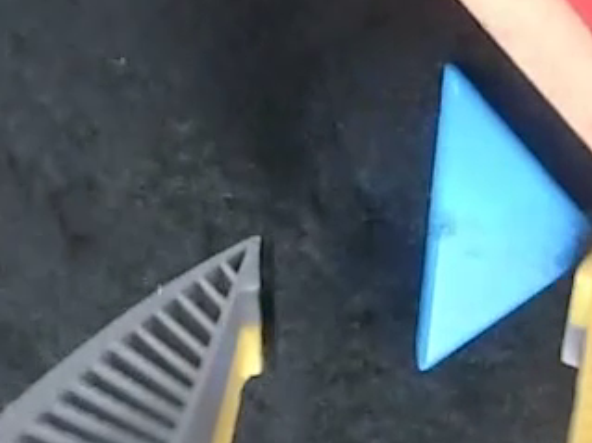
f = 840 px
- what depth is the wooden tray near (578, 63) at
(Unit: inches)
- 4.3 inches
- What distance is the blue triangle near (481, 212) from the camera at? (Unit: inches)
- 4.8 inches
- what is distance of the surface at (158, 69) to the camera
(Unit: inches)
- 4.8 inches
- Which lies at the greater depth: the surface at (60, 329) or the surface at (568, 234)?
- the surface at (60, 329)
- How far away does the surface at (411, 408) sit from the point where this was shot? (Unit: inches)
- 5.7 inches
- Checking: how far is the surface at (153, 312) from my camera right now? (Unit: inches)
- 4.3 inches
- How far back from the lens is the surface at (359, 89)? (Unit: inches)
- 4.7 inches
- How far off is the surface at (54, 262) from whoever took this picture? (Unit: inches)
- 5.4 inches
